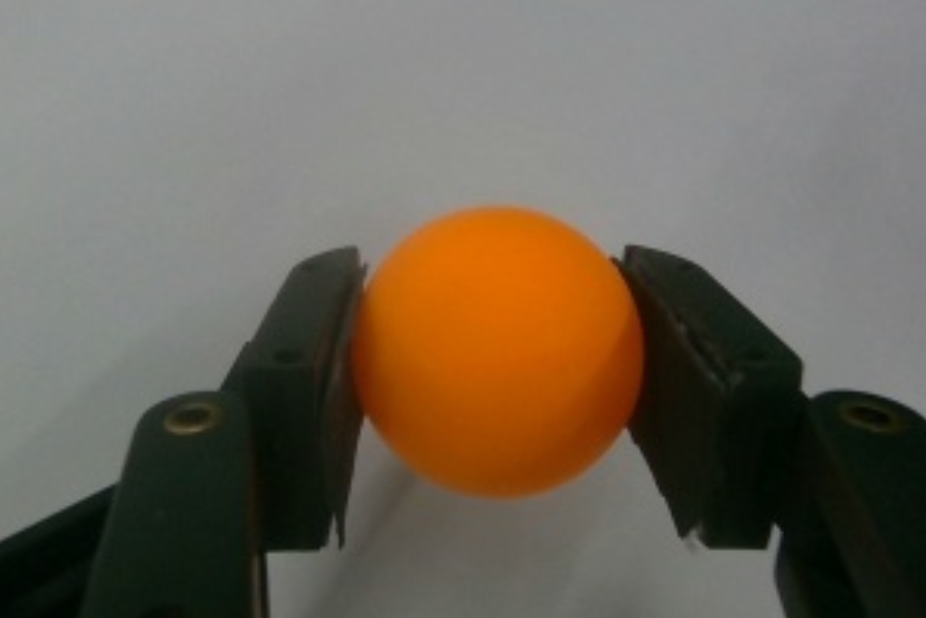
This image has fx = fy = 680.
The physical width of the orange ball comes out to 33 millimeters.
